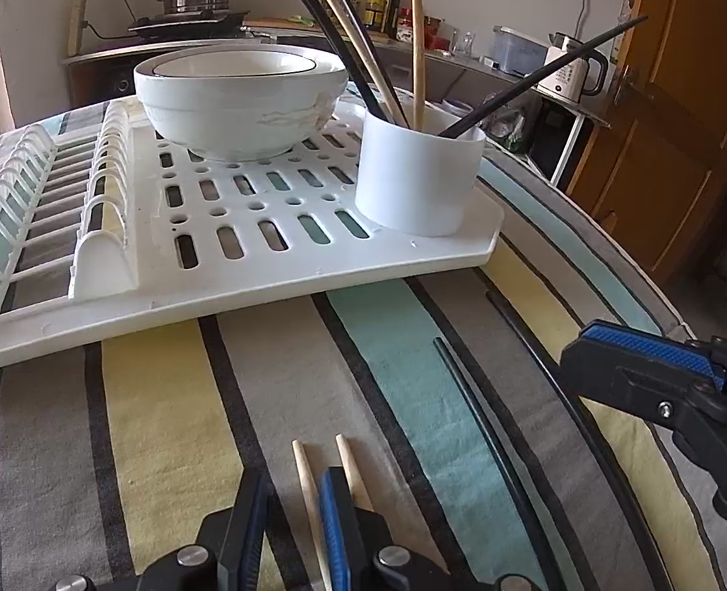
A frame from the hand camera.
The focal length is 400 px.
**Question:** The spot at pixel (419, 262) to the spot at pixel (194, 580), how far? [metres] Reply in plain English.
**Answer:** Measured point to point, the spot at pixel (419, 262) and the spot at pixel (194, 580) are 0.164m apart.

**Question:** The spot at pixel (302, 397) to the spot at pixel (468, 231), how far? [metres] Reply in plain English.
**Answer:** Measured point to point, the spot at pixel (302, 397) and the spot at pixel (468, 231) are 0.146m apart.

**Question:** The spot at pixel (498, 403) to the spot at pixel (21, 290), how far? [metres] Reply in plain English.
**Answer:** Measured point to point, the spot at pixel (498, 403) and the spot at pixel (21, 290) are 0.237m apart.

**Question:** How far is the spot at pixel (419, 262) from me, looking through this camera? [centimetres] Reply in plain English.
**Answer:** From the lens, the spot at pixel (419, 262) is about 19.3cm away.

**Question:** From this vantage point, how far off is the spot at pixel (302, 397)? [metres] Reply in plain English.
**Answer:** Looking through the camera, the spot at pixel (302, 397) is about 0.145m away.

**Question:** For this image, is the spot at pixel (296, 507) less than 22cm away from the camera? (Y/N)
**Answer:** Y

